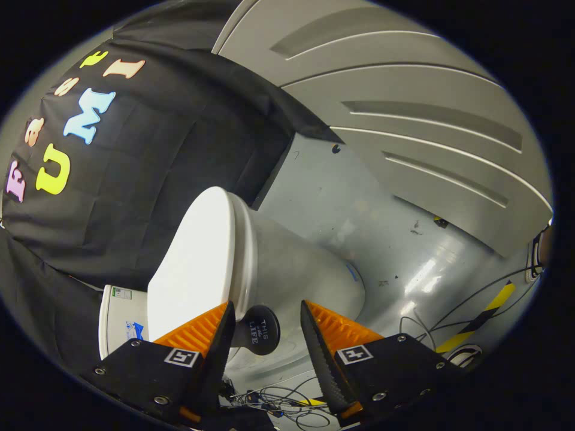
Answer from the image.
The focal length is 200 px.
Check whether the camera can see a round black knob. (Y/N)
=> Y.
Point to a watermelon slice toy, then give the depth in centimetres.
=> The camera can't see the watermelon slice toy from here.
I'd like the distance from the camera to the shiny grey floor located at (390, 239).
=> 47.6 cm.
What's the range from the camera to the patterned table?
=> This photo doesn't show any patterned table.
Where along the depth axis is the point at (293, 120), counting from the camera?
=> 88.3 cm.
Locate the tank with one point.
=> (120, 317)
